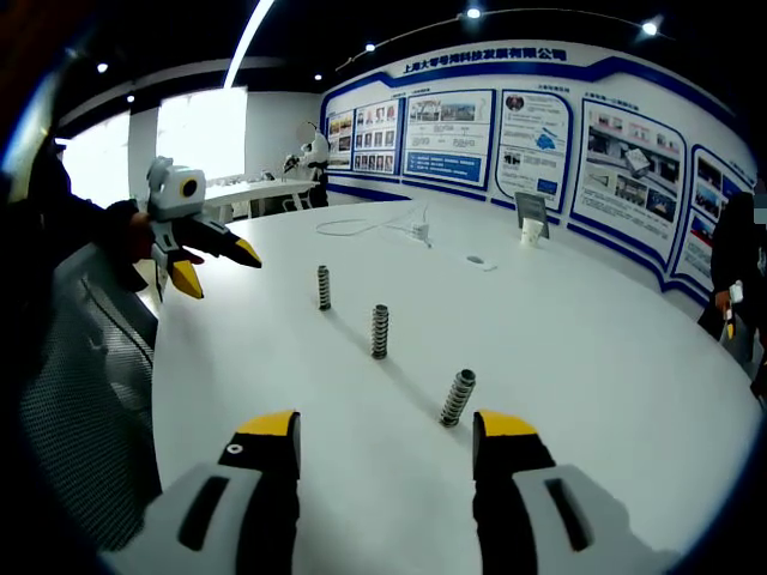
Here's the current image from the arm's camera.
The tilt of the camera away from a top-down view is 62°.
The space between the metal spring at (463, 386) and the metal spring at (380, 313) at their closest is 0.09m.
